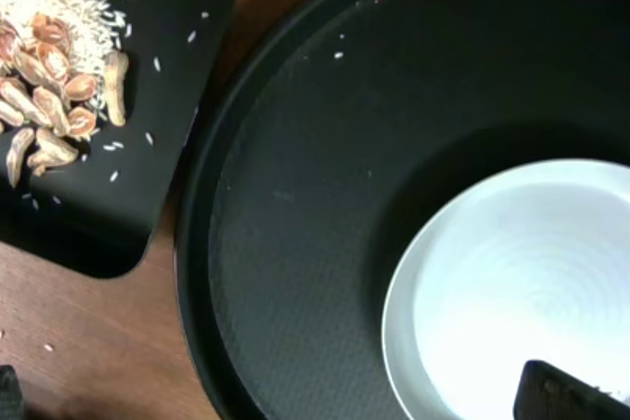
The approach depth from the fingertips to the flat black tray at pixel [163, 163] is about 206 mm.
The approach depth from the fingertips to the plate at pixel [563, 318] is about 167 mm.
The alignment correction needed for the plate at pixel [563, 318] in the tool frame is 169 mm right and 114 mm down.
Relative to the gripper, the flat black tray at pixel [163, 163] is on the left.
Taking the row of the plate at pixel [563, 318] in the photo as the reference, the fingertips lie below it.
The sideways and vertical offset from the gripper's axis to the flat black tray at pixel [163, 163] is 64 mm left and 33 mm down.
